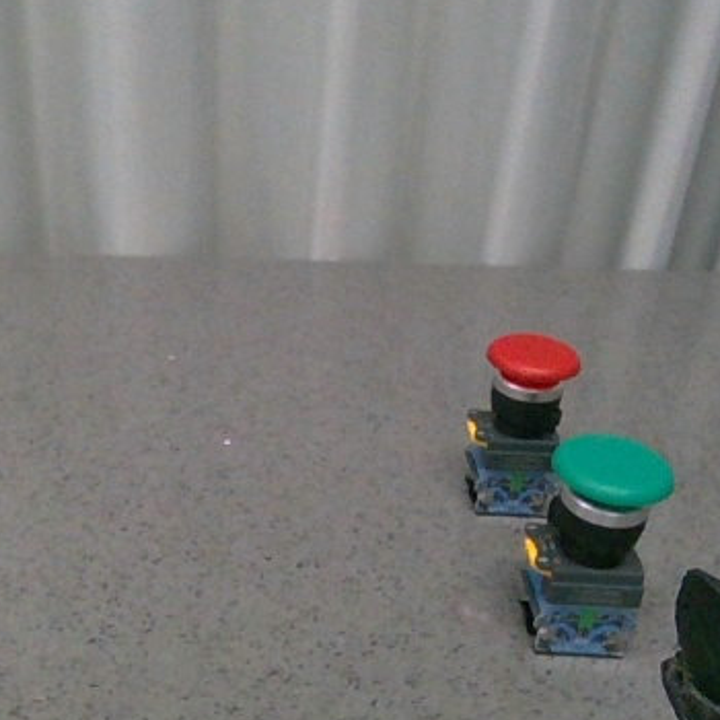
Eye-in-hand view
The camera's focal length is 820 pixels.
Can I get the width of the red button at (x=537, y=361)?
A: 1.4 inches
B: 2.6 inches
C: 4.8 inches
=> A
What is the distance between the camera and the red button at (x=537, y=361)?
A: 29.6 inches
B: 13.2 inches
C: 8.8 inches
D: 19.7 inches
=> B
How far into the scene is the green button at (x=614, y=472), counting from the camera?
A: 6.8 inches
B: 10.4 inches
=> B
